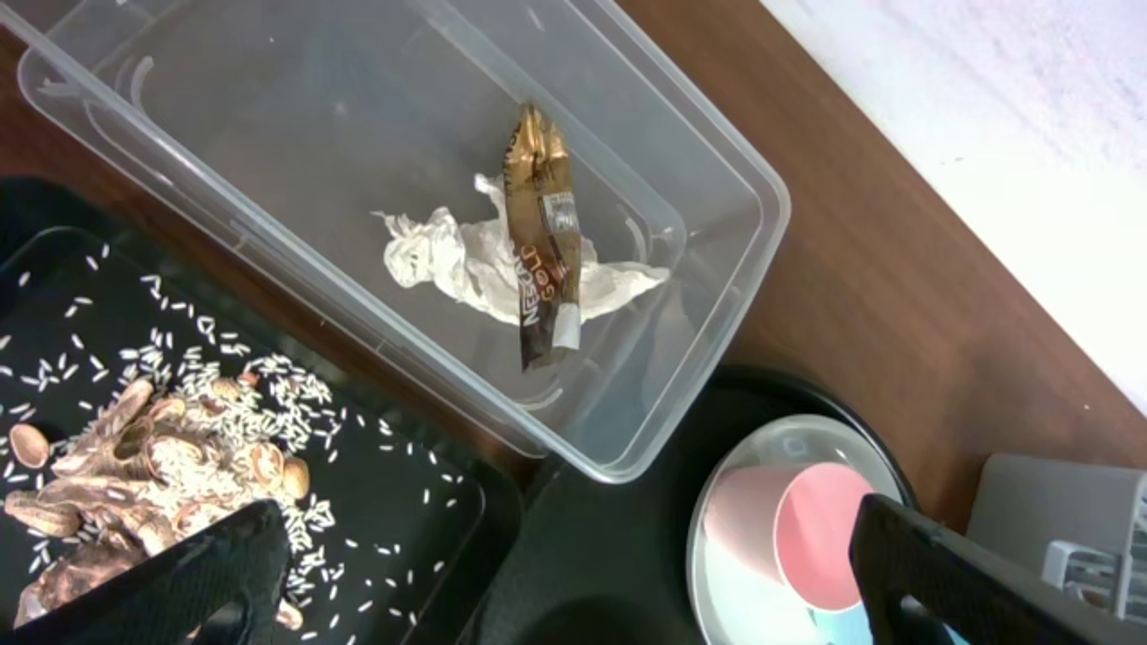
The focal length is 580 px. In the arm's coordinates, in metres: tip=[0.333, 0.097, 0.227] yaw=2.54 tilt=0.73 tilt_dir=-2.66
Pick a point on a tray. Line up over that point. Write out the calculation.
Tray: at (423, 504)
Going straight down, the gripper lands at: (400, 456)
Gap right in the picture: about 0.013 m
Gap up in the picture: about -0.025 m
Picture right, in the arm's axes = (cos(yaw), sin(yaw)) = (cos(2.54), sin(2.54)) = (-0.824, 0.566)
Picture up, in the arm's axes = (-sin(yaw), cos(yaw)) = (-0.566, -0.824)
Move = gap right * picture right + gap up * picture up = 0.013 * (-0.824, 0.566) + (-0.025) * (-0.566, -0.824) = (0.003, 0.028) m
Goal = tip + move = (0.333, 0.097) + (0.003, 0.028) = (0.336, 0.125) m
Distance to move = sqrt(0.003^2 + 0.028^2) = 0.028 m
Lined up before the move (within 0.02 m)? 0.028 >= 0.02, so no
